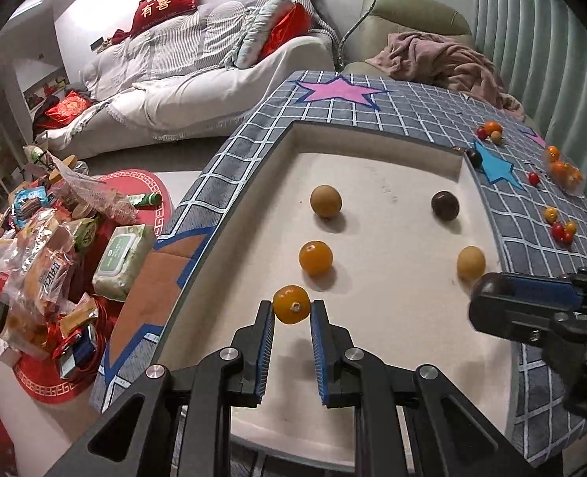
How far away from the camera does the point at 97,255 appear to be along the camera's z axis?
38.0 cm

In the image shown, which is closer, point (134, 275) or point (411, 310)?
point (411, 310)

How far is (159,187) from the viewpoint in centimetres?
58.3

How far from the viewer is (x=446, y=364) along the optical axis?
120 millimetres

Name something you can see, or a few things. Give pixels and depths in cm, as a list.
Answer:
- orange fruit [291,305]: 11.4 cm
- tray [372,142]: 25.1 cm

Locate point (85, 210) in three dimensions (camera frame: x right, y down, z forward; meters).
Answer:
(-0.531, -0.075, 0.448)

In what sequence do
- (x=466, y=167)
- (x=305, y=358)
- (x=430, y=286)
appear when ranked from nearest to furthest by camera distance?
(x=305, y=358), (x=430, y=286), (x=466, y=167)

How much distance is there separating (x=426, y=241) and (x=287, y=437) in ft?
0.58

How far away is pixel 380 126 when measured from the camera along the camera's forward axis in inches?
12.62

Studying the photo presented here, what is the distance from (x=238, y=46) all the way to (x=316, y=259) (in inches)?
48.79

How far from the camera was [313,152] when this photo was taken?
0.888ft

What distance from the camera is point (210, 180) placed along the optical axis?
24.0 centimetres

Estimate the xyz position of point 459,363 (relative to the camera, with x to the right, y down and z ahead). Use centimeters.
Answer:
(11.2, 8.3, 11.8)

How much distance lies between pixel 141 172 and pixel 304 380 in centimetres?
78.4

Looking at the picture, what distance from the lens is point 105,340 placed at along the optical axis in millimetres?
291

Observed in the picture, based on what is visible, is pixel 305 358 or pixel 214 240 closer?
pixel 305 358

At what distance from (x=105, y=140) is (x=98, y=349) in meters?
1.65

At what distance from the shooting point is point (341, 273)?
6.65 inches
